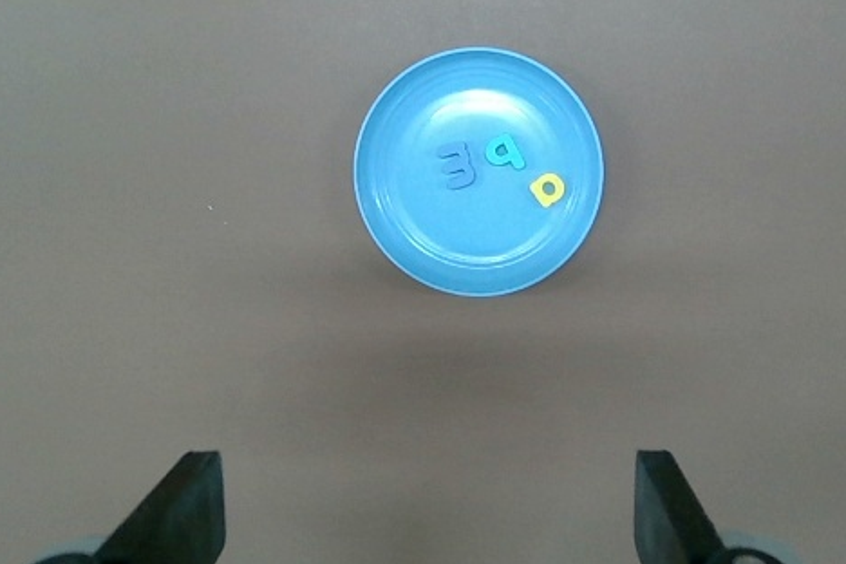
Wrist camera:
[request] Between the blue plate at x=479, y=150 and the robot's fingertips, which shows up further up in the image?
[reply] the blue plate at x=479, y=150
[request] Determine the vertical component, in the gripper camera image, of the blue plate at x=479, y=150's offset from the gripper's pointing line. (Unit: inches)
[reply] up by 2.7
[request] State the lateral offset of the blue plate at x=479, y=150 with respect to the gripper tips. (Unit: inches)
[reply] right by 0.5
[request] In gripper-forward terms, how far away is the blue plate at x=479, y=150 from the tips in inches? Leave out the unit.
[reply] 16.0
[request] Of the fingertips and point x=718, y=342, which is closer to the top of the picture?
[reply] point x=718, y=342
